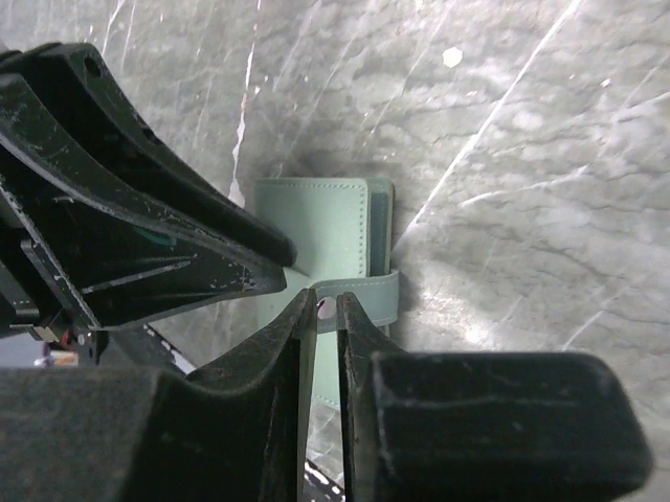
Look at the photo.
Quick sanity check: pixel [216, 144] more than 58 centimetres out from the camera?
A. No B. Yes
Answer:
A
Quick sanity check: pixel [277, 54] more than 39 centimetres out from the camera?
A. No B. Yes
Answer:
A
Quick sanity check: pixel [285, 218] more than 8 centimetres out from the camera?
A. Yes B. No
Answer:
A
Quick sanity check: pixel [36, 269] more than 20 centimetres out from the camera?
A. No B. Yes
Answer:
A
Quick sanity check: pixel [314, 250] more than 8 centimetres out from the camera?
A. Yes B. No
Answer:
A
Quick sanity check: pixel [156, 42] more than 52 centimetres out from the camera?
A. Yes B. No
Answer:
B
